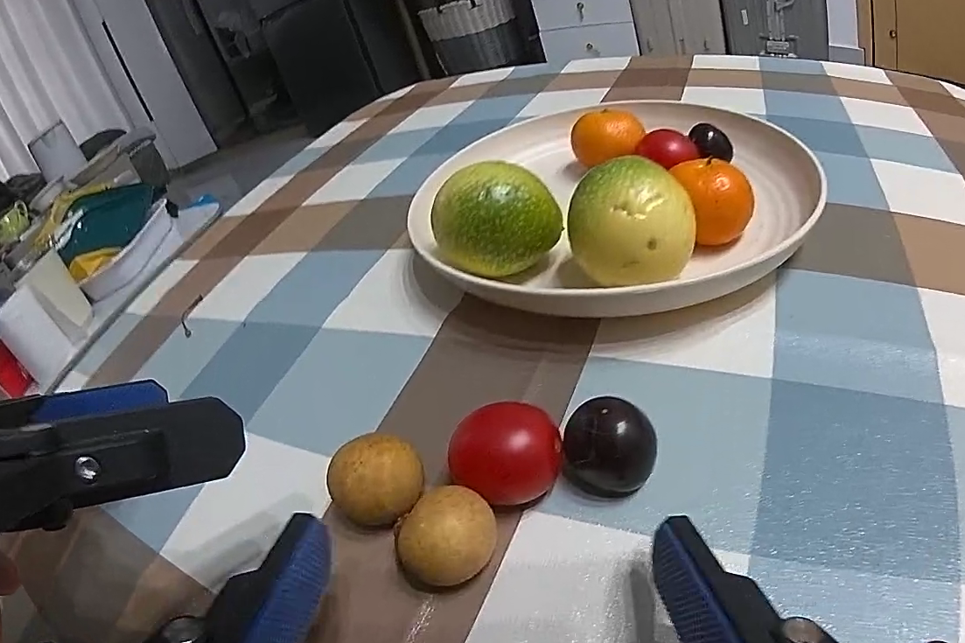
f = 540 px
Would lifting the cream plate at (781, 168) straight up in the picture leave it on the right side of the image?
Yes

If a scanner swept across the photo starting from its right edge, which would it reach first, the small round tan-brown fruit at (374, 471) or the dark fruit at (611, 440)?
The dark fruit

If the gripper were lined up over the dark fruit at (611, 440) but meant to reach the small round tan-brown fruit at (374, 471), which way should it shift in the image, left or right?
Left

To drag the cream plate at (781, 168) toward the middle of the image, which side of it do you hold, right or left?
Left

